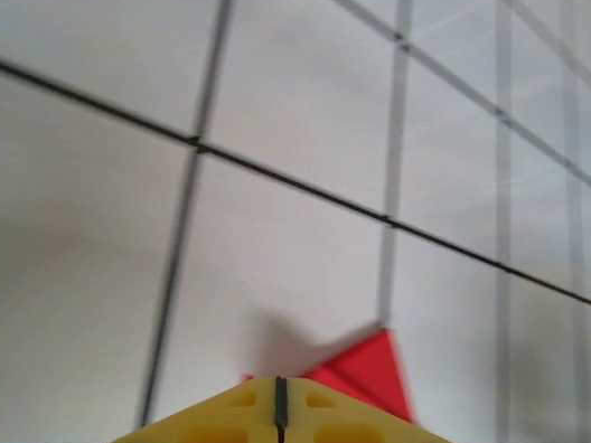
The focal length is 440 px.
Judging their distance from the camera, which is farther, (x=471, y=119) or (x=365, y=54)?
(x=471, y=119)

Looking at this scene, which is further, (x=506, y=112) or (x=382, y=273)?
(x=506, y=112)

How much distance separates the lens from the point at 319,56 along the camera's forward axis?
0.200 m

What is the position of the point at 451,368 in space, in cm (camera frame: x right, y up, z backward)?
(7.8, -7.4, -22.1)

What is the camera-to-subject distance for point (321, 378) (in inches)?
6.69

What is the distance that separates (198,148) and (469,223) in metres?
0.164

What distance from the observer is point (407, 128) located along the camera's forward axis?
231mm

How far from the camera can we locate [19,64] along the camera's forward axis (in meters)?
0.125

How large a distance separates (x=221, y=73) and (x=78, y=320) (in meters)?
0.100

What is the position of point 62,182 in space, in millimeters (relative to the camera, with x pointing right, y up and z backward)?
(-68, 11, -126)

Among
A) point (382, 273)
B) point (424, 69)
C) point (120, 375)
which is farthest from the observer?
point (424, 69)

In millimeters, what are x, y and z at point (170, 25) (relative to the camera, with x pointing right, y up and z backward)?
(-44, 70, -157)

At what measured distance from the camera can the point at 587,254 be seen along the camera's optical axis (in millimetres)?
343

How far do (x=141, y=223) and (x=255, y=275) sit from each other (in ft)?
0.148

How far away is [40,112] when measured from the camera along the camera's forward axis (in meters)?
0.126

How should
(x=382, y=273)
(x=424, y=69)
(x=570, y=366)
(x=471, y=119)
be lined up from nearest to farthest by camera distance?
1. (x=382, y=273)
2. (x=424, y=69)
3. (x=471, y=119)
4. (x=570, y=366)

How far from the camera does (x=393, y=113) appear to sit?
0.738 ft

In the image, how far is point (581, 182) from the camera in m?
0.356

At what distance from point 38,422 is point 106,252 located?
0.049m

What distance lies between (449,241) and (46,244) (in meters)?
0.191

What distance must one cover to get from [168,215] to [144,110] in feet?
0.118

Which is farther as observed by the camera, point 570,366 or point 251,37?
point 570,366

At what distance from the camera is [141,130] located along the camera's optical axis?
0.144m
